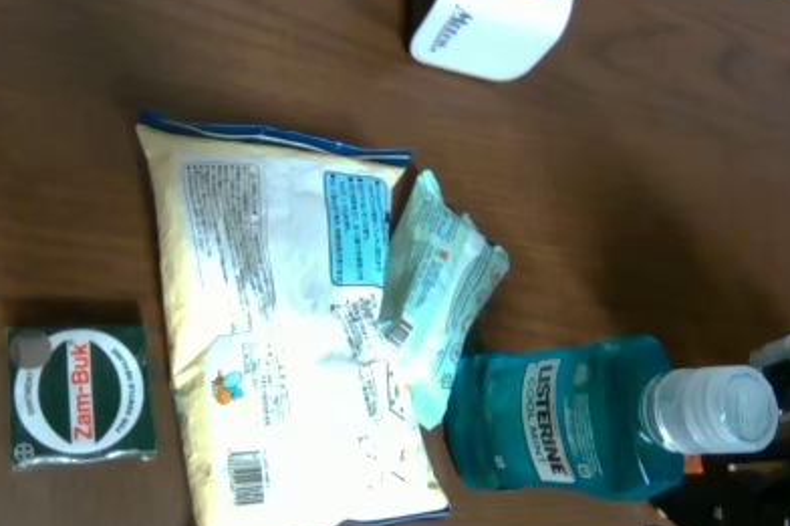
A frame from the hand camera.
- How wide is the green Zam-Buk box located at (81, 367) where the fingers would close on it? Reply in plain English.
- The green Zam-Buk box located at (81, 367) is approximately 58 millimeters in width.
